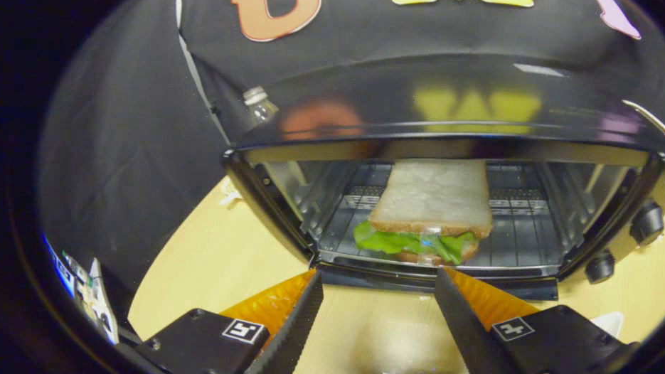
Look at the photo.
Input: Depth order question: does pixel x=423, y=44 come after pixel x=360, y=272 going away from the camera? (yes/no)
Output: Yes
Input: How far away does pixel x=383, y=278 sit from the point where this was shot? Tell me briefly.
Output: 205 millimetres from the camera.
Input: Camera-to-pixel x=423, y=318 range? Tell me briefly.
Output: 174 millimetres.
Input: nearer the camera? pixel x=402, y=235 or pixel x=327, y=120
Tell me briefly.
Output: Pixel x=327, y=120, by the look of it.
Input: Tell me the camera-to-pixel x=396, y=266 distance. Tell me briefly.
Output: It's about 201 millimetres away.
